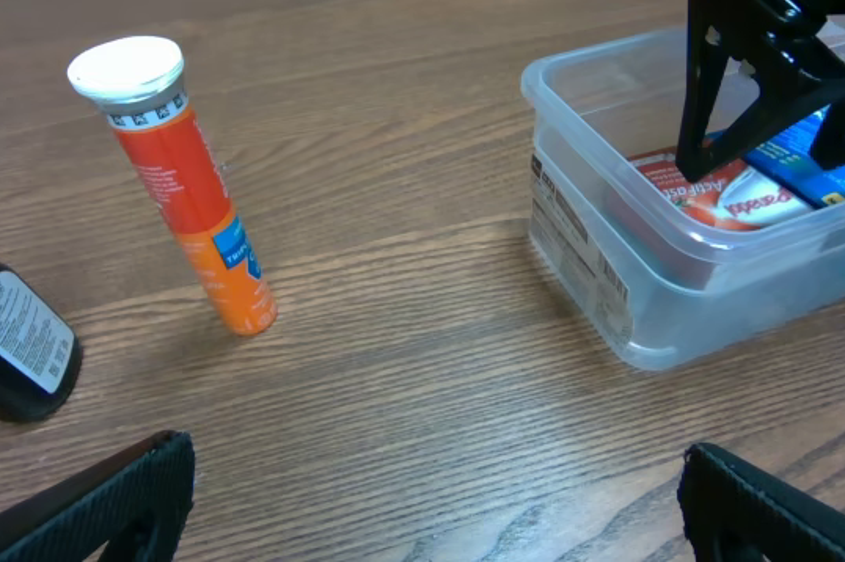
**Suppose the container located at <633, 256> gets flicked horizontally so it crosses the whole picture before leaving. Does it go right or left?
(A) right (B) left**
B

**Rotating the image by a half turn, which half holds the container located at <633, 256>, left or right?
(A) left (B) right**
A

**Suppose the right side of the image were blacked out. Would the dark bottle located at <5, 349> be hidden?
(A) no (B) yes**
A

